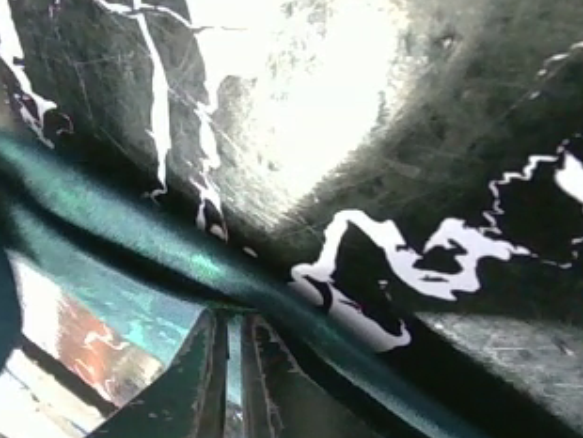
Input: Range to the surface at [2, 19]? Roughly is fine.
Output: The camera depth at the surface at [2, 19] is 0.13 m.
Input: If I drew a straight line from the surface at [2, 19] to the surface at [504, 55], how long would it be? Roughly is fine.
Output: The estimated distance from the surface at [504, 55] to the surface at [2, 19] is 0.09 m.
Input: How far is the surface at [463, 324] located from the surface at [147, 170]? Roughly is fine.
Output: The distance separating the surface at [463, 324] and the surface at [147, 170] is roughly 0.06 m.
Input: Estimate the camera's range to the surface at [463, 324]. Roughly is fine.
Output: The distance from the camera to the surface at [463, 324] comes out to 0.11 m.
